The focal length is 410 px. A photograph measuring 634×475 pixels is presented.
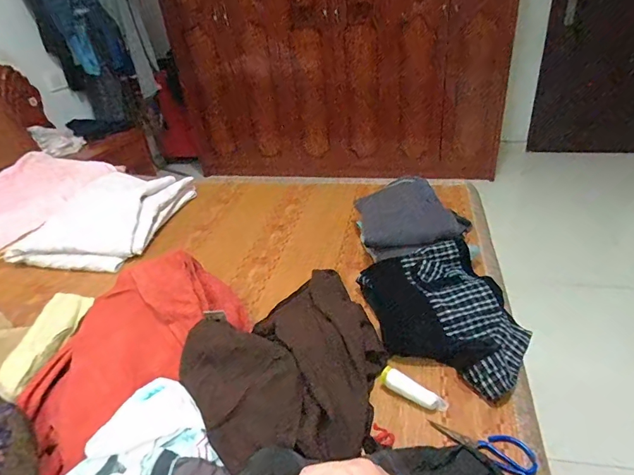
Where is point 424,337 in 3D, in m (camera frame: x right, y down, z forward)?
(0.248, 0.230, 0.927)

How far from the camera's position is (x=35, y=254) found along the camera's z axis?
1.330 m

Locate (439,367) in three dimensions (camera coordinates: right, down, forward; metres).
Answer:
(0.266, 0.281, 0.872)

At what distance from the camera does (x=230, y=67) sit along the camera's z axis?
2.522 m

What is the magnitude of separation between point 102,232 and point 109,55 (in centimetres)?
132.6

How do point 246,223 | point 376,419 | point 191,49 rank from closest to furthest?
1. point 376,419
2. point 246,223
3. point 191,49

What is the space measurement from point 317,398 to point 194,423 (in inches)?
8.22

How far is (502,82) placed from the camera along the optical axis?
184.5 cm

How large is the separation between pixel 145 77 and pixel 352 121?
1.205m

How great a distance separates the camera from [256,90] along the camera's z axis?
99.80 inches

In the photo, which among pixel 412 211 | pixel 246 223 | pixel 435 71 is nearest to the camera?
pixel 412 211

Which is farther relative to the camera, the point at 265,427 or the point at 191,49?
the point at 191,49

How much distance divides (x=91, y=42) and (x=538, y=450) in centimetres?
248.6

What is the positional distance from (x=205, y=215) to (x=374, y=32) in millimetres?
1252

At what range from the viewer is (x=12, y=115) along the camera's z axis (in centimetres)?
193.5

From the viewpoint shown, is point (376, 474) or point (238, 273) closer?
point (376, 474)

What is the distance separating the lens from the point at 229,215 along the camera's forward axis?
5.148ft

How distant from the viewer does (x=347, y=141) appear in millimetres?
2847

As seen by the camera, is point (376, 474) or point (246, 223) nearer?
point (376, 474)

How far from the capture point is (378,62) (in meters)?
2.225

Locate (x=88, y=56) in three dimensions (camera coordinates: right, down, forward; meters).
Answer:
(-1.142, -0.913, 2.181)

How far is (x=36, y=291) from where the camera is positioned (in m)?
1.247

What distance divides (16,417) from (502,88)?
2.059 meters
